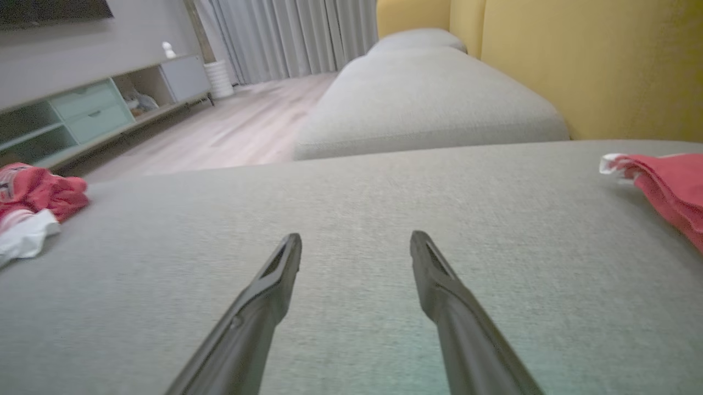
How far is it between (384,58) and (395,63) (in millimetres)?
190

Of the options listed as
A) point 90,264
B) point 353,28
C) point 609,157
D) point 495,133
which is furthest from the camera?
point 353,28

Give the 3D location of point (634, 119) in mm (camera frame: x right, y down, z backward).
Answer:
(440, -156, -400)

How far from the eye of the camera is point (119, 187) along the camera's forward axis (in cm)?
40.5

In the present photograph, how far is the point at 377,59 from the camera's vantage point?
3.597 ft

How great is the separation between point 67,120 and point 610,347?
2.45 m

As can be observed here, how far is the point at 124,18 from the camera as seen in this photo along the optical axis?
2166 mm

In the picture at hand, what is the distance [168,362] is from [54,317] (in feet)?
0.43

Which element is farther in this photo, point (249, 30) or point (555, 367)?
point (249, 30)

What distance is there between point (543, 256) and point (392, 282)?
0.10m

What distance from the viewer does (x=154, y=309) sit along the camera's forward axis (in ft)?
0.62

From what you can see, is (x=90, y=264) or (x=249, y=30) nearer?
(x=90, y=264)

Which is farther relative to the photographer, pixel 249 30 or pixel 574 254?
pixel 249 30

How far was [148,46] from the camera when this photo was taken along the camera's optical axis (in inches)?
93.94

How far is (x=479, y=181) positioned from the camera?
0.26 meters

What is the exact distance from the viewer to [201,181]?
0.37 m

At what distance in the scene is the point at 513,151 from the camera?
0.31 meters

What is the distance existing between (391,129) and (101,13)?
2786mm

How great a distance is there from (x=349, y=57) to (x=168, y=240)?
11.690 feet

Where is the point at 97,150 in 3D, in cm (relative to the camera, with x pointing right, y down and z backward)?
(-205.2, -55.5, -211.3)

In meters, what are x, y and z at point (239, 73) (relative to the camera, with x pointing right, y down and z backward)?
(-1.486, -1.921, -3.534)

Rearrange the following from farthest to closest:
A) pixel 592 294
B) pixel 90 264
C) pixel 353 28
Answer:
pixel 353 28 > pixel 90 264 > pixel 592 294

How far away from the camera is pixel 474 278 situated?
170 millimetres
